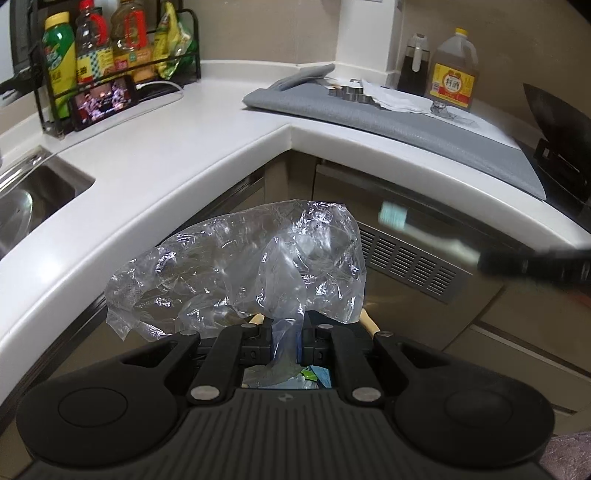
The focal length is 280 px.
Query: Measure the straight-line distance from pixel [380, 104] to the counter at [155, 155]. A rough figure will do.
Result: Best guess: 16 in.
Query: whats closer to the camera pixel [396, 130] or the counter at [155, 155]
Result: Going with the counter at [155, 155].
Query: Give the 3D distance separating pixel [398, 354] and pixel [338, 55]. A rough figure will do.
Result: 32 in or so.
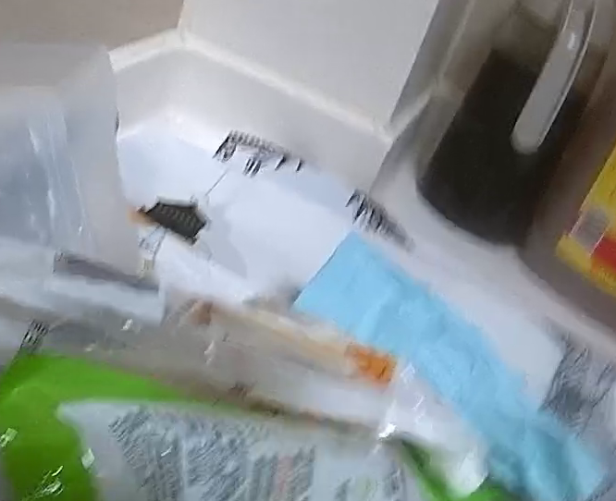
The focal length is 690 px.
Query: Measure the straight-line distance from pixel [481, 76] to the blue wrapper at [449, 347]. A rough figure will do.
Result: Best guess: 9 in.
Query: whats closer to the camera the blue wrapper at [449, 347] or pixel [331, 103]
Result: Going with the blue wrapper at [449, 347].
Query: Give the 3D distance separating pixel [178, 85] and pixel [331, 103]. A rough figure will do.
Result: 4 in or so.
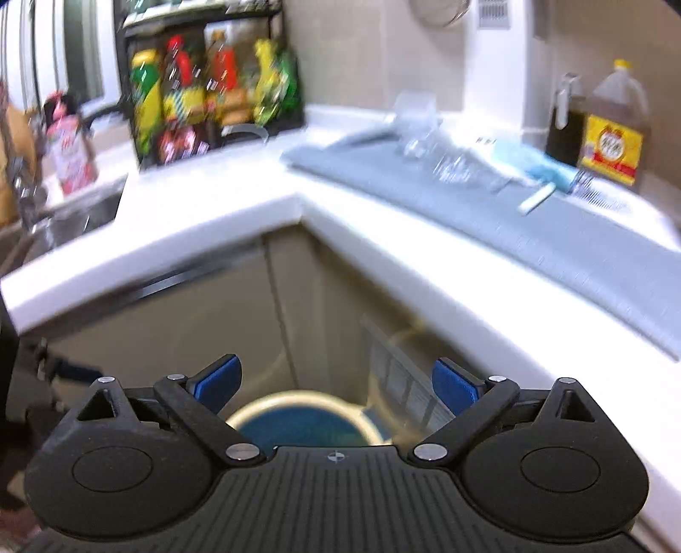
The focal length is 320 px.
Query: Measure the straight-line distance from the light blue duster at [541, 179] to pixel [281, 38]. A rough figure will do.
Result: Best guess: 27 in.
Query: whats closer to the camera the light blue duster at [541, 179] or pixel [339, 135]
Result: Going with the light blue duster at [541, 179].
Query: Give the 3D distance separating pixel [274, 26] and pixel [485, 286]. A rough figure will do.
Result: 35 in or so.
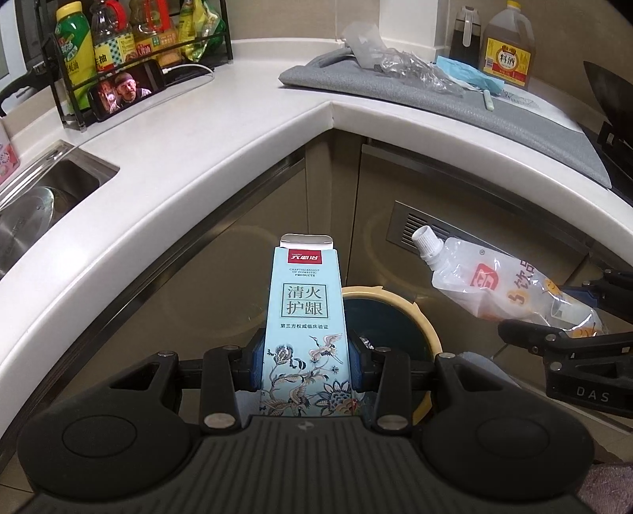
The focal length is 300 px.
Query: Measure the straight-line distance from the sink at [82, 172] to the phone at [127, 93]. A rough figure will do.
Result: Best guess: 10 in.
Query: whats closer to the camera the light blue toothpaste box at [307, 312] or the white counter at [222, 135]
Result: Going with the light blue toothpaste box.
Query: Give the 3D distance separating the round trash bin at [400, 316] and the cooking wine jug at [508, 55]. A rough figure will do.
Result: 27 in or so.
